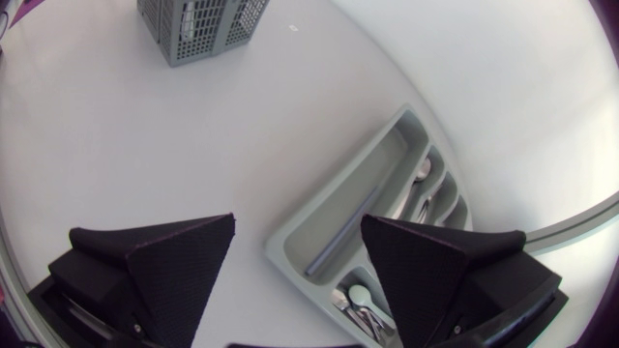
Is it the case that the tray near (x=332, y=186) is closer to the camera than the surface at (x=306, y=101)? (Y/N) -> Y.
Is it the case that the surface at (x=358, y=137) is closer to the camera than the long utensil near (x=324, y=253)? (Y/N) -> N.
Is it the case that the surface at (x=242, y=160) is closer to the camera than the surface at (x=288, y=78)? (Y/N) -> Y.
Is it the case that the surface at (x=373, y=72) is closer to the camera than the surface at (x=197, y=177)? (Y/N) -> N.
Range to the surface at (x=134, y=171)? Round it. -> 19 centimeters.
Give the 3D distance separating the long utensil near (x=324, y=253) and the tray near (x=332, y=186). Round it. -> 9 centimeters.
